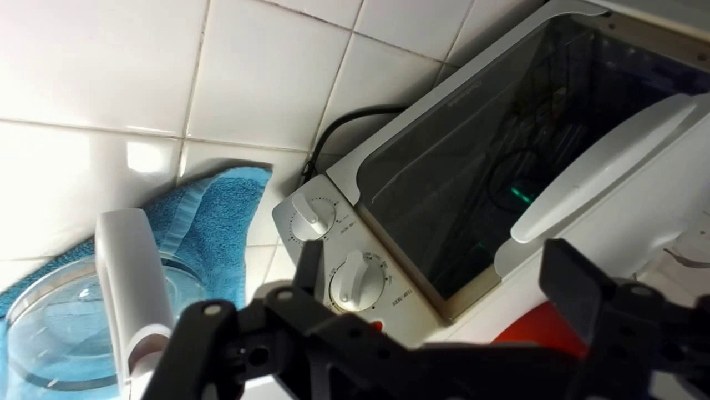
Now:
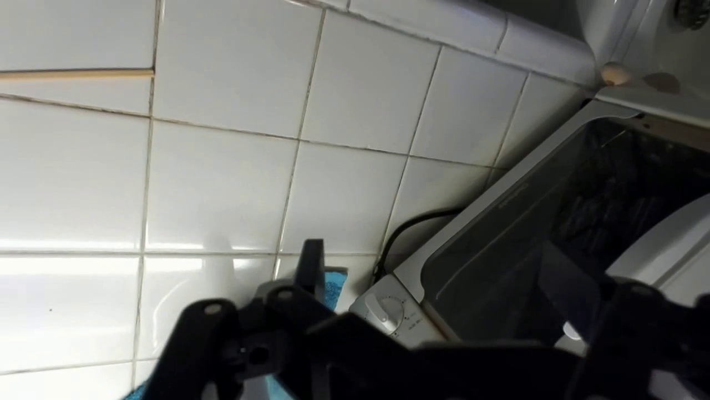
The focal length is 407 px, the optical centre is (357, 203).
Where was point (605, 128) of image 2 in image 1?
[566, 29]
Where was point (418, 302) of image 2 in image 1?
[352, 204]
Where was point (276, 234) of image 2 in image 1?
[182, 112]
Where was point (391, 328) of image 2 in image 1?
[321, 231]
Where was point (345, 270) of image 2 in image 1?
[269, 166]
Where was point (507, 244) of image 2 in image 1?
[448, 151]
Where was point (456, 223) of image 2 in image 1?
[399, 121]
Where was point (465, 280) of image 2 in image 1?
[401, 186]
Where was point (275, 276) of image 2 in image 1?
[182, 168]
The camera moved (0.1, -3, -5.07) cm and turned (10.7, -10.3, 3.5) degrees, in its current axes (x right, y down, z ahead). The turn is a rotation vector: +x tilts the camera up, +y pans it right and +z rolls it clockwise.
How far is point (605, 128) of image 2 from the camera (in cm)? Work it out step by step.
In image 1: (566, 29)
Lens distortion: small
Without the rotation = (566, 29) rotated by (-10.7, 10.3, -3.5) degrees = (641, 84)
Disparity in y = 84 - 128 = -44 px
Pixels from centre = 84 - 203 = -119 px
Depth = (focal length × move down - pixels from centre × move ahead) / disparity = (407 × (-3) - (-119) × (-5.07)) / (-44) = (-1221 - 603.33) / (-44) = -1824.33 / (-44) = 41.5 cm
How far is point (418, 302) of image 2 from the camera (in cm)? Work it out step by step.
In image 1: (352, 204)
Lens distortion: small
Without the rotation = (352, 204) rotated by (-10.7, 10.3, -3.5) degrees = (429, 280)
Disparity in y = 280 - 302 = -22 px
Pixels from centre = 280 - 203 = 77 px
Depth = (focal length × move down - pixels from centre × move ahead) / disparity = (407 × (-3) - 77 × (-5.07)) / (-22) = (-1221 - (-390.39)) / (-22) = -830.61 / (-22) = 37.8 cm
